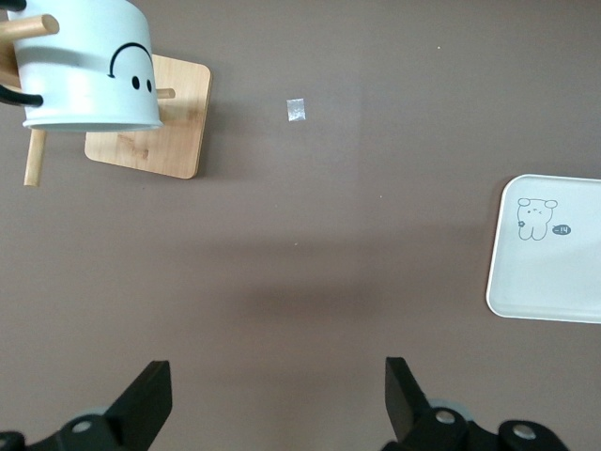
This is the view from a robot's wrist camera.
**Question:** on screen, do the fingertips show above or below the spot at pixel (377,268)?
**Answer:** The fingertips appear below the spot at pixel (377,268) in the picture.

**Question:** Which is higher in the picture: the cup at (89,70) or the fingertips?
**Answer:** In the picture, the cup at (89,70) appears higher than the fingertips.

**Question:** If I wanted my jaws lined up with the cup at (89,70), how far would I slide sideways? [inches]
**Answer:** Should be 5.2 in left.

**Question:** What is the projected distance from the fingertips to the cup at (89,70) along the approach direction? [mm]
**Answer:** Around 89 mm to go.

